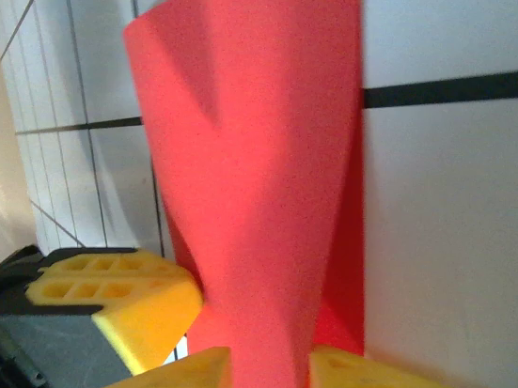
How far across, left or right, is the red sheet @ x=246, y=83 from the jaws (millimeters)?
Answer:
Left by 5mm.
How much more forward travel do the fingers need to be level with the red sheet @ x=246, y=83?
(A) 38mm
(B) 23mm
Answer:
A
